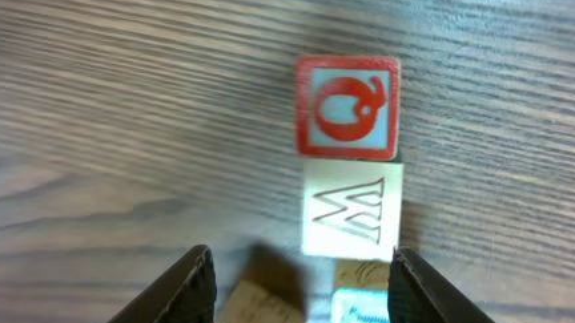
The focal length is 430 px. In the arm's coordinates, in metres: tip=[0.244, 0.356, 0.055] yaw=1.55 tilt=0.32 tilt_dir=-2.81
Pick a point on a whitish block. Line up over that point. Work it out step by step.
Whitish block: at (352, 188)
Going straight down, the gripper lands at: (313, 212)
Error right in the picture ≈ 0.012 m
Error up in the picture ≈ 0.008 m
Picture right, in the arm's axes = (cos(yaw), sin(yaw)) = (cos(1.55), sin(1.55)) = (0.021, 1.000)
Picture up, in the arm's axes = (-sin(yaw), cos(yaw)) = (-1.000, 0.021)
Move = error right × picture right + error up × picture up = 0.012 × (0.021, 1.000) + 0.008 × (-1.000, 0.021) = (-0.008, 0.012) m
New position = tip + move = (0.244, 0.356) + (-0.008, 0.012) = (0.236, 0.368) m
Length of the move = √((-0.008)² + 0.012²) = 0.014 m
Lined up to begin with (within 0.02 m)? 0.014 < 0.02, so yes
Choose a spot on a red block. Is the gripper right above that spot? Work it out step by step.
Red block: at (346, 93)
Going straight down, the gripper lands at: (313, 212)
Error right in the picture ≈ 0.009 m
Error up in the picture ≈ 0.036 m
Picture right, in the arm's axes = (cos(yaw), sin(yaw)) = (cos(1.55), sin(1.55)) = (0.021, 1.000)
Picture up, in the arm's axes = (-sin(yaw), cos(yaw)) = (-1.000, 0.021)
Move = error right × picture right + error up × picture up = 0.009 × (0.021, 1.000) + 0.036 × (-1.000, 0.021) = (-0.036, 0.010) m
New position = tip + move = (0.244, 0.356) + (-0.036, 0.010) = (0.208, 0.366) m
Length of the move = √((-0.036)² + 0.010²) = 0.037 m
Lined up (within 0.02 m)? 0.037 ≥ 0.02, so no
